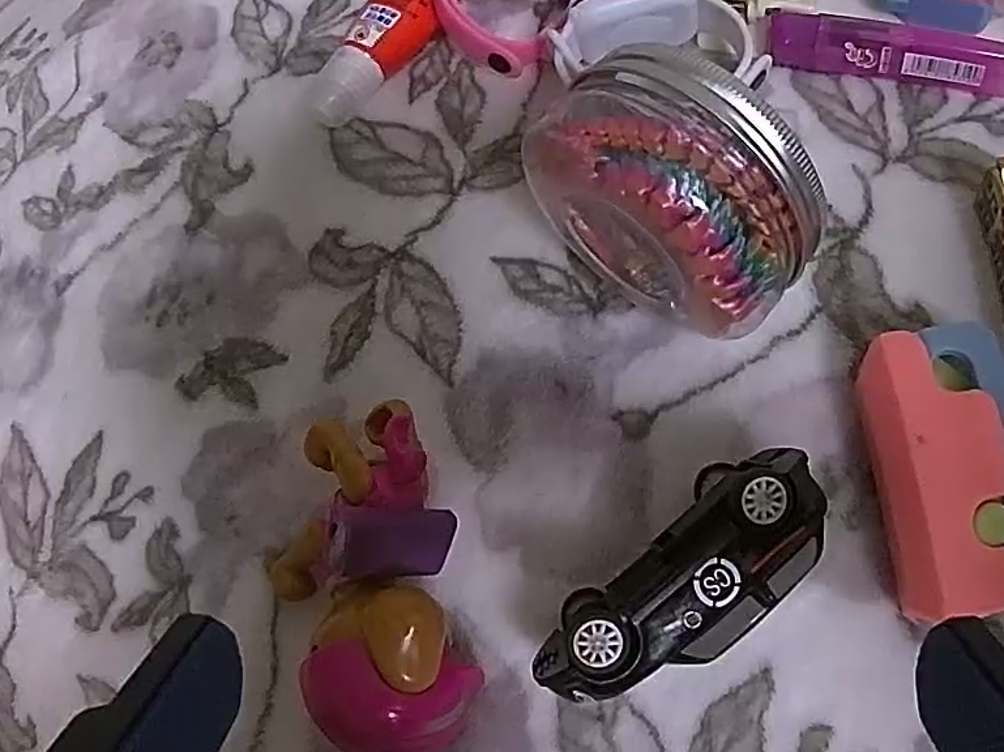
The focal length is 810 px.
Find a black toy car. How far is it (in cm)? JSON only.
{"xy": [690, 575], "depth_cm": 15.8}
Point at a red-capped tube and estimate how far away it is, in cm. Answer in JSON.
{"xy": [383, 33], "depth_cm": 24.1}
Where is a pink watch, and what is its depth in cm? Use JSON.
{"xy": [507, 0], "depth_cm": 26.0}
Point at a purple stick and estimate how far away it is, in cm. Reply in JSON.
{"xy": [892, 59], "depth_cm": 21.7}
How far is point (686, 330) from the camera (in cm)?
20.9
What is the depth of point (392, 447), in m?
0.18
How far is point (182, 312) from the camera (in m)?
0.24
